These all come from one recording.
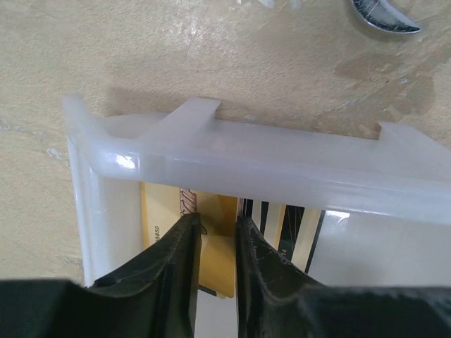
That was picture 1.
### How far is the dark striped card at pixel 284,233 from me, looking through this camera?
17.3 cm

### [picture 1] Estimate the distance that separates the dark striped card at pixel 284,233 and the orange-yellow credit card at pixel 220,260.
4.3 cm

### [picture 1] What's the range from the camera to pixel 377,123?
14.6 cm

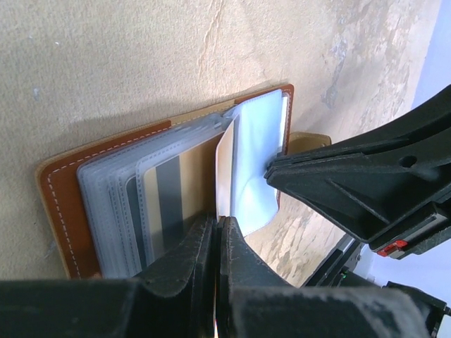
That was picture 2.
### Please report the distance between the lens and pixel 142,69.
12.2 cm

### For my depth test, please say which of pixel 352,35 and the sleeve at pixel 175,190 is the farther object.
Pixel 352,35

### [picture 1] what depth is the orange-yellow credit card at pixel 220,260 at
15.3 cm

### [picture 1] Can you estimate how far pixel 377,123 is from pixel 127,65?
12.6 cm

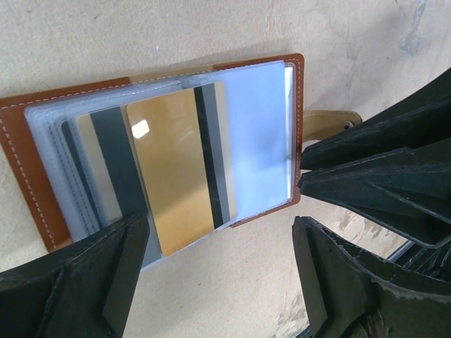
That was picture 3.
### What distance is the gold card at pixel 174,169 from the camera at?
15.3 cm

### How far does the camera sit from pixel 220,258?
21.6 cm

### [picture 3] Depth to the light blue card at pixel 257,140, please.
17.7 cm

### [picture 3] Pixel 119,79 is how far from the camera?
14.5 cm

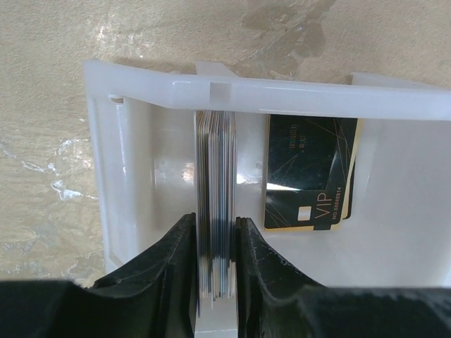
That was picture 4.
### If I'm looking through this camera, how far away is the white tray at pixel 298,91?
10.2 cm

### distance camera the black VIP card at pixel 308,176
19.2 cm

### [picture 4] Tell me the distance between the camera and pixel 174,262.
8.7 cm

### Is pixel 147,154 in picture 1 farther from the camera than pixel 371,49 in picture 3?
No

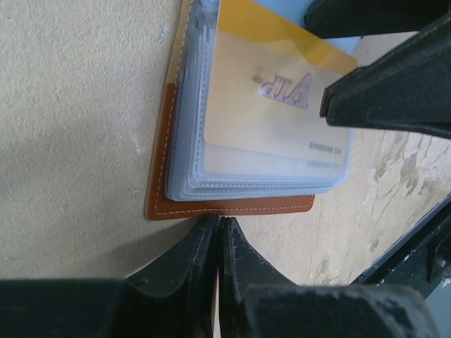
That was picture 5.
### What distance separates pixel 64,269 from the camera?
12.0 cm

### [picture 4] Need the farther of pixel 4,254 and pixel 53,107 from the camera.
Pixel 4,254

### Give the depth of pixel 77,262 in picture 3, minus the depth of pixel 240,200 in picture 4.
-11.2 cm

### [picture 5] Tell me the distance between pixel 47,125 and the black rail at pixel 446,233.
41.6 cm

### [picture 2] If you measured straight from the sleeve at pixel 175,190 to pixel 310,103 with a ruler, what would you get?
15.4 cm

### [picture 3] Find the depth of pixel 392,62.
25.0 cm

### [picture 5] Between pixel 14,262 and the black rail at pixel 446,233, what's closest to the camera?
Pixel 14,262

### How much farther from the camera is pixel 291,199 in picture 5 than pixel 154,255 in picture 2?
4.8 cm

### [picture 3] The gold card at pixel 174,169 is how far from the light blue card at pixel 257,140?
5.3 cm

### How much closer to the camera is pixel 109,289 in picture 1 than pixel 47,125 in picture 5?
3.7 cm

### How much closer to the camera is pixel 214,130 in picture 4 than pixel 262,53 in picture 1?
2.3 cm

